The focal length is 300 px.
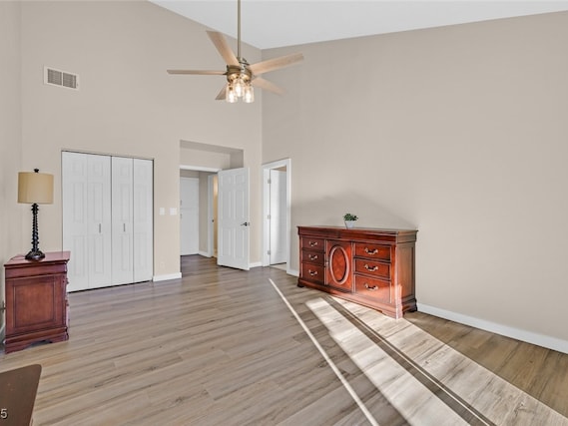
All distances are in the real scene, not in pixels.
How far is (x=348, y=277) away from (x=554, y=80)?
9.53 feet

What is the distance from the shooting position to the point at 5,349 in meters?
2.58

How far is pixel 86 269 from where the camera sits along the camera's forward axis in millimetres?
4523

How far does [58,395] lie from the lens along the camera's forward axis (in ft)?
6.58

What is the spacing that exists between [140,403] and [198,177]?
6.76 meters

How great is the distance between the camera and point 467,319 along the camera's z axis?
343 centimetres

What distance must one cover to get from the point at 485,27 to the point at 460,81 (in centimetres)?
54

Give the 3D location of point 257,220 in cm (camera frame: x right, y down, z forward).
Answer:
(-59, 17, 642)

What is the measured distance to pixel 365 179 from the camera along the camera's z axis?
14.7 ft

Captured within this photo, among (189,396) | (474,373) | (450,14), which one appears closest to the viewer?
(189,396)

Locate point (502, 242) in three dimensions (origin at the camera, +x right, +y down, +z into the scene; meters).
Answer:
(2.23, 0.31, 3.19)

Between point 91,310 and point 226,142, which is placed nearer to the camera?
point 91,310

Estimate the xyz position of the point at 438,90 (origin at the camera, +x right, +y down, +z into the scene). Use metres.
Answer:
(1.82, -1.45, 3.66)

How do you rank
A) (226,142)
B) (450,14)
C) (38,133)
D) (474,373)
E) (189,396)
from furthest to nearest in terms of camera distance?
1. (226,142)
2. (38,133)
3. (450,14)
4. (474,373)
5. (189,396)

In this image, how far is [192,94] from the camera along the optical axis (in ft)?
17.9

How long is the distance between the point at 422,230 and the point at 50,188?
4151mm

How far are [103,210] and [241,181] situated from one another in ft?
8.40

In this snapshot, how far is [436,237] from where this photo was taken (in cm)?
368

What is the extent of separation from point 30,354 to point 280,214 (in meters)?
4.95

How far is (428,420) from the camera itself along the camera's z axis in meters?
1.87

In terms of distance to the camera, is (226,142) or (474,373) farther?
(226,142)

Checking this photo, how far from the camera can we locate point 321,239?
450 cm

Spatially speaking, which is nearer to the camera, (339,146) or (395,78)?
(395,78)
